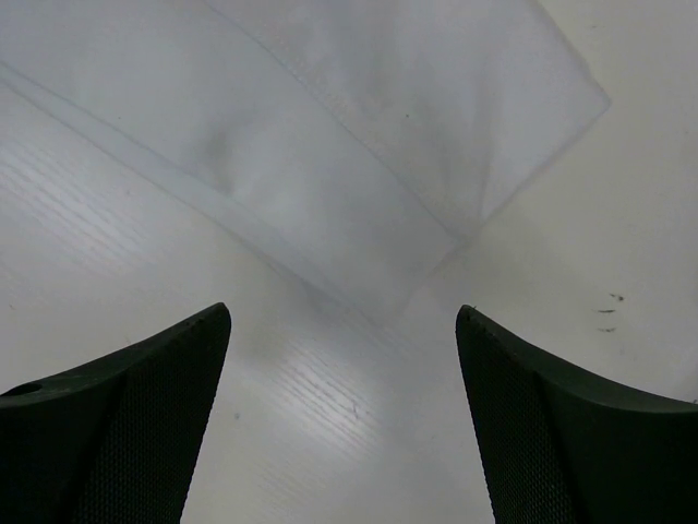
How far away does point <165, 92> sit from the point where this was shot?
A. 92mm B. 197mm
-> B. 197mm
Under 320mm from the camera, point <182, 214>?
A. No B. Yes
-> B. Yes
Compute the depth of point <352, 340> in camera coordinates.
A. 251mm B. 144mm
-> A. 251mm
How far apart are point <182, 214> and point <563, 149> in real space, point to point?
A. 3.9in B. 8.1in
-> B. 8.1in
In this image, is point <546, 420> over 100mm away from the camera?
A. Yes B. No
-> B. No
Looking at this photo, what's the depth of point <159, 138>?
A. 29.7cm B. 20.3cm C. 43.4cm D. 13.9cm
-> B. 20.3cm
